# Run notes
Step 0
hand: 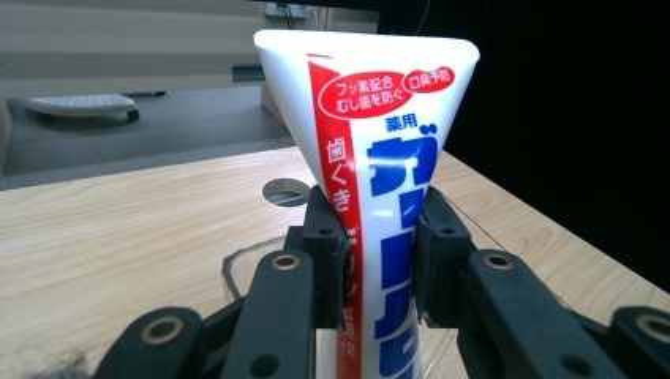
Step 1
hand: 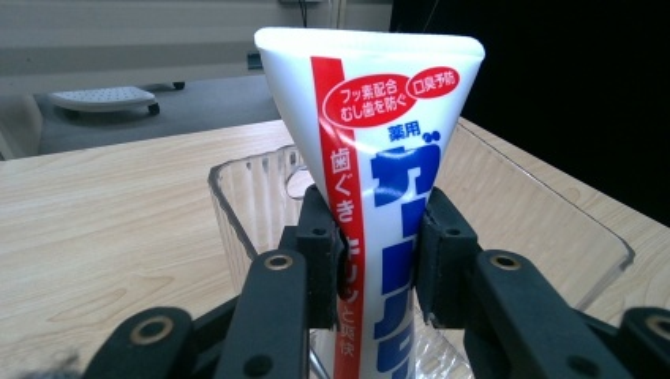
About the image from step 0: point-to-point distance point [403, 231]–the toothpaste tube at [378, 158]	2.0 cm.
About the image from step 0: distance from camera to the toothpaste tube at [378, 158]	8.3 cm.
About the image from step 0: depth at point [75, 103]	150.7 cm.
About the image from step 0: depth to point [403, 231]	8.6 cm.
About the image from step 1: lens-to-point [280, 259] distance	7.2 cm.
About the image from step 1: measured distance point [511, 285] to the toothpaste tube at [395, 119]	4.1 cm.
